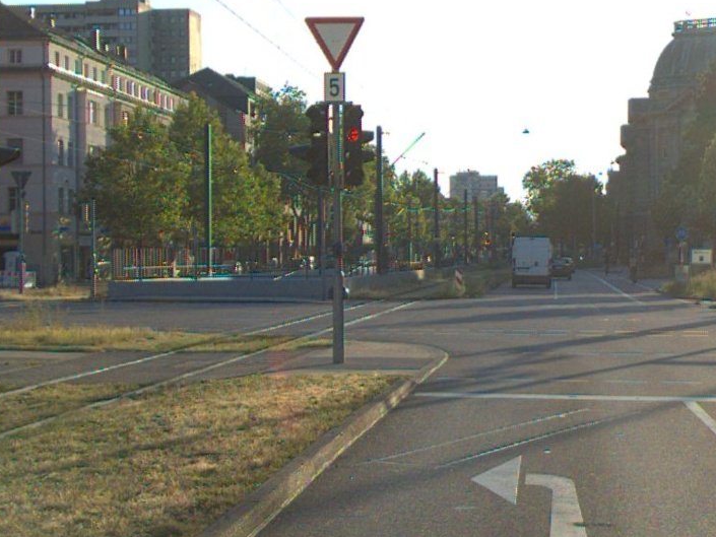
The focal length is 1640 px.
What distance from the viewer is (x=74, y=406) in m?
17.6

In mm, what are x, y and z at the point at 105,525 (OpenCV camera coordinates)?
(-1305, 1280, 8819)

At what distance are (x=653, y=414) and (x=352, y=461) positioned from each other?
15.3 ft

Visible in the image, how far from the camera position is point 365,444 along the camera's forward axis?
13100 mm

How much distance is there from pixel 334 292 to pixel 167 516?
5051cm

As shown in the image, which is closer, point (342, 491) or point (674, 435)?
point (342, 491)

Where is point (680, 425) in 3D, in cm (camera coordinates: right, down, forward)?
(292, 137, 1466)

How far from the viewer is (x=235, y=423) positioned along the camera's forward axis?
14.2 metres

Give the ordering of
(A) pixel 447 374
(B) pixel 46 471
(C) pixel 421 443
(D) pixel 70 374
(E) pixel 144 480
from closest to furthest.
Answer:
1. (E) pixel 144 480
2. (B) pixel 46 471
3. (C) pixel 421 443
4. (A) pixel 447 374
5. (D) pixel 70 374

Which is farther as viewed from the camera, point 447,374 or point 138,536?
point 447,374

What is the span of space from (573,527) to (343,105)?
14558 millimetres

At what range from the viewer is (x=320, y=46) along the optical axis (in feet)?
75.9

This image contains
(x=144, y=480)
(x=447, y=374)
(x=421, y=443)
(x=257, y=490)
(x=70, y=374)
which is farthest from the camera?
(x=70, y=374)

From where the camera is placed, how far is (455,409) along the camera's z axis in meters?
16.2

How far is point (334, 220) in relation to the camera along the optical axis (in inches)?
2248

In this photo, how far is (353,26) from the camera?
911 inches

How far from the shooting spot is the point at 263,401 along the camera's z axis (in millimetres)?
16429

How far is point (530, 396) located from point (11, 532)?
391 inches

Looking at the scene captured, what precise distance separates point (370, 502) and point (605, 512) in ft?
4.72

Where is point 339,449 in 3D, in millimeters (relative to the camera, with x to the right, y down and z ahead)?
(-125, 1275, 12246)

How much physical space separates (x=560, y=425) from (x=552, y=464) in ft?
9.53

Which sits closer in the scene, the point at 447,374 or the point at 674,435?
the point at 674,435

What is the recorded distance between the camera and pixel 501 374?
2123 cm
